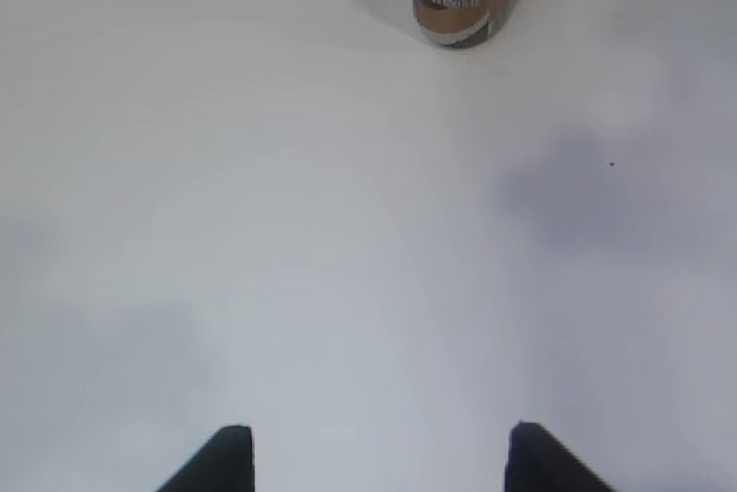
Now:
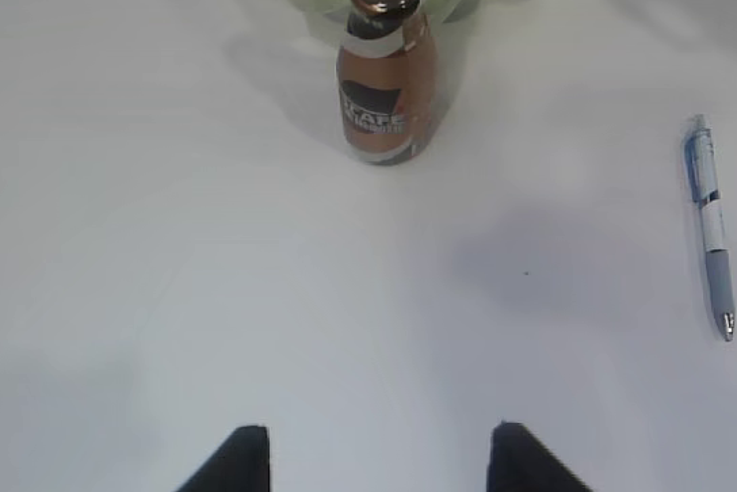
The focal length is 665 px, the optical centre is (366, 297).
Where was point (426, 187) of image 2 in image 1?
[502, 72]
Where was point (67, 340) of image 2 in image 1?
[136, 238]
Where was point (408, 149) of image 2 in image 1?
[484, 28]
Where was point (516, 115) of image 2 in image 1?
out of view
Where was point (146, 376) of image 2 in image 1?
[215, 273]
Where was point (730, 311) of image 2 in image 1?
out of view
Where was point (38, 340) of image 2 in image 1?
[109, 238]
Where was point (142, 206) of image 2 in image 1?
[204, 100]
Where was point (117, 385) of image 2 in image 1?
[186, 283]
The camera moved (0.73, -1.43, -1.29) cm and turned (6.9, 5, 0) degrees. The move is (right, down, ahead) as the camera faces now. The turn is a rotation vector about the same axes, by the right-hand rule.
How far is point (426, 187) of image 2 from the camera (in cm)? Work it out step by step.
In image 1: (502, 72)
Lens distortion: small
With the camera's turn undone = (502, 72) rotated by (-6.9, -5, 0) degrees = (439, 161)
Shift in y = 161 − 187 = -26 px
Pixels from centre = 161 − 297 = -136 px
Depth = (focal length × move down − pixels from centre × move ahead) ÷ shift = (665 × (-1.43) − (-136) × (-1.29)) ÷ (-26) = (-950.95 − 175.44) ÷ (-26) = -1126.39 ÷ (-26) = 43.3 cm
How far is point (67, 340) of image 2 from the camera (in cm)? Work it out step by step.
In image 1: (136, 238)
Lens distortion: small
With the camera's turn undone = (136, 238) rotated by (-6.9, -5, 0) degrees = (70, 318)
Shift in y = 318 − 340 = -22 px
Pixels from centre = 318 − 297 = 21 px
Depth = (focal length × move down − pixels from centre × move ahead) ÷ shift = (665 × (-1.43) − 21 × (-1.29)) ÷ (-22) = (-950.95 − (-27.09)) ÷ (-22) = -923.86 ÷ (-22) = 42.0 cm
